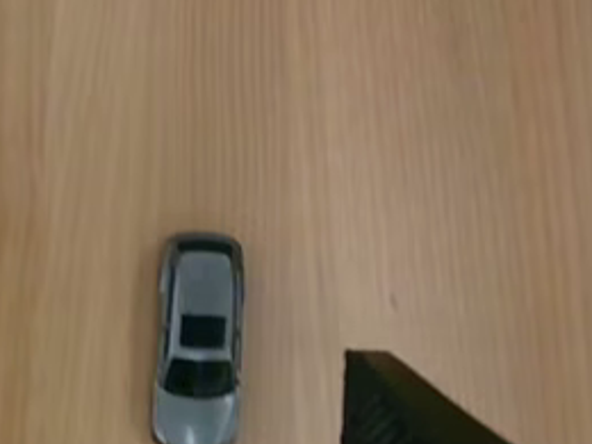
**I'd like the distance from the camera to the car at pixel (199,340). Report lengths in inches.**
10.4 in

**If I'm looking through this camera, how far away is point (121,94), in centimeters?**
29.5 cm

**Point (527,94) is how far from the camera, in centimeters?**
34.0 cm

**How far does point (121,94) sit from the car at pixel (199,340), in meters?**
0.089 m

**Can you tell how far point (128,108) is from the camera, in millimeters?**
295 mm

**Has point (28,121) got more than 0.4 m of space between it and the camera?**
no

